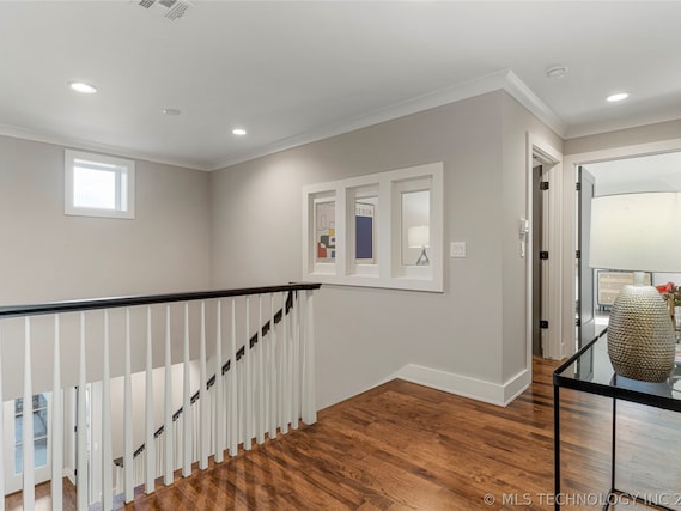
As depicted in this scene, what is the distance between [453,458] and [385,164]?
2.41 metres

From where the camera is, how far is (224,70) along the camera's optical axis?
2717mm

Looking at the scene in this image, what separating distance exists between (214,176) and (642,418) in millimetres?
5363

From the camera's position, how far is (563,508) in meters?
1.77

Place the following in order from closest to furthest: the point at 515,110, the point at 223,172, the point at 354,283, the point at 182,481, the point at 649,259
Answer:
1. the point at 649,259
2. the point at 182,481
3. the point at 515,110
4. the point at 354,283
5. the point at 223,172

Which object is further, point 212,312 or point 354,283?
point 212,312

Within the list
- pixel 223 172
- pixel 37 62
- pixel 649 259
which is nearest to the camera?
pixel 649 259

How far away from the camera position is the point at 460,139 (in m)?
3.07

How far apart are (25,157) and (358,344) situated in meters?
3.99

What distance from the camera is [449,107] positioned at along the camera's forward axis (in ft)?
10.2

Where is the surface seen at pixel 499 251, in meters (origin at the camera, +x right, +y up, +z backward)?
(1.18, 0.03, -2.87)

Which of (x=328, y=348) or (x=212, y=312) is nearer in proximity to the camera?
(x=328, y=348)

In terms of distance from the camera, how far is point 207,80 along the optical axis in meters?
2.88

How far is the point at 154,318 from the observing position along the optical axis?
4.84 meters

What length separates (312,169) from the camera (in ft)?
13.7

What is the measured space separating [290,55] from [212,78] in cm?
70

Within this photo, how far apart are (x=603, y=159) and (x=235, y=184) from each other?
427 cm

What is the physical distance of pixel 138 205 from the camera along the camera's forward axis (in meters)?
4.87

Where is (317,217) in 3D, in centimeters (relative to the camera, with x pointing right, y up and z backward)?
(-26, 43, -427)

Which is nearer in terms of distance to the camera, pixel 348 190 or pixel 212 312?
pixel 348 190

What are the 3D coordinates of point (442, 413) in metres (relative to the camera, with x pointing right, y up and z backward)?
(0.73, -1.13, -2.75)

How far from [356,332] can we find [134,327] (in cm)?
284

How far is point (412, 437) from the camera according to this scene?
95.0 inches
